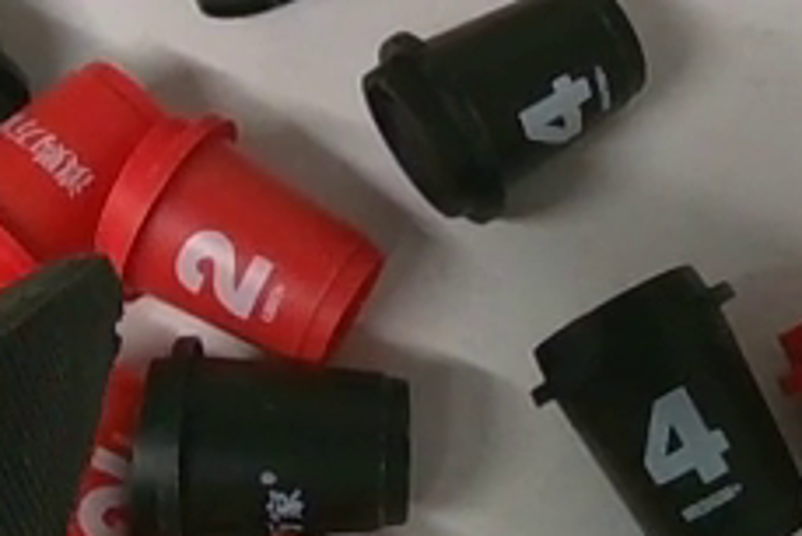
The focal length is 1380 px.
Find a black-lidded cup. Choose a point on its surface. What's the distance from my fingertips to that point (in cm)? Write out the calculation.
Where the fingertips would meet: at (416, 294), depth ≈ 14.9 cm
Black-lidded cup: at (649, 380), depth ≈ 20.7 cm
Forward = object depth − fingertip depth = 20.7 − 14.9 = 5.8 cm
Right of the fingertips ≈ 3.3 cm
Down from the fingertips ≈ 2.0 cm
Distance = √(forward² + right² + down²) = √(5.8² + 3.3² + 2.0²) = 7.0 cm
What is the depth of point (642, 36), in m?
0.26
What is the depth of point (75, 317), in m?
0.14
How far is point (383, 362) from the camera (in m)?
0.24
